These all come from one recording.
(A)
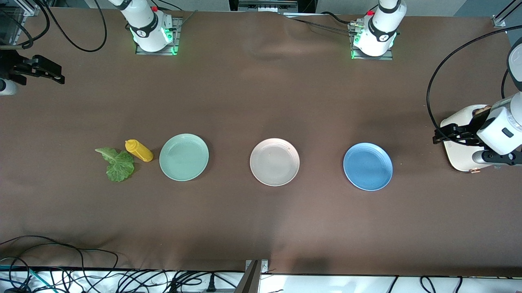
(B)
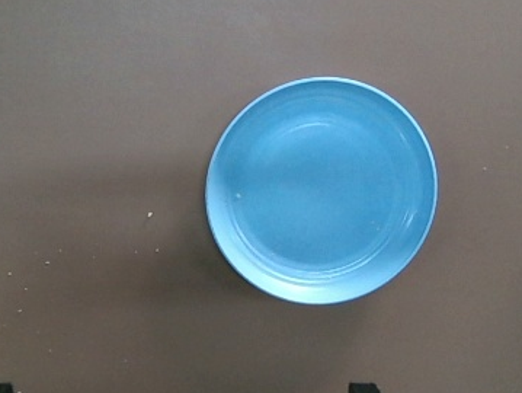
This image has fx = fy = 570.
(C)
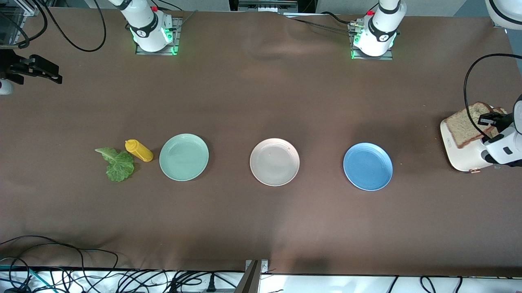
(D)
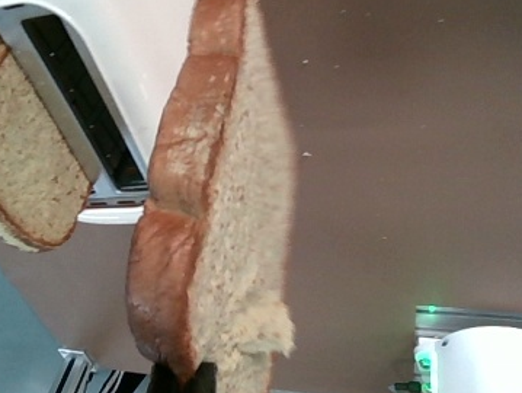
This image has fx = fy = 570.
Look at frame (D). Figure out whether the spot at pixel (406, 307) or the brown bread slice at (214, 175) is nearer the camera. The brown bread slice at (214, 175)
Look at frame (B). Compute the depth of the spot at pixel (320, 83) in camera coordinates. 47.3 cm
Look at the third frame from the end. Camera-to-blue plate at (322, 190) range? 50.5 cm
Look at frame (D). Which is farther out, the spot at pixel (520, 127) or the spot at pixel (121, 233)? The spot at pixel (121, 233)
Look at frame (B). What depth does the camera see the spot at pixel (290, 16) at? 47.6 cm
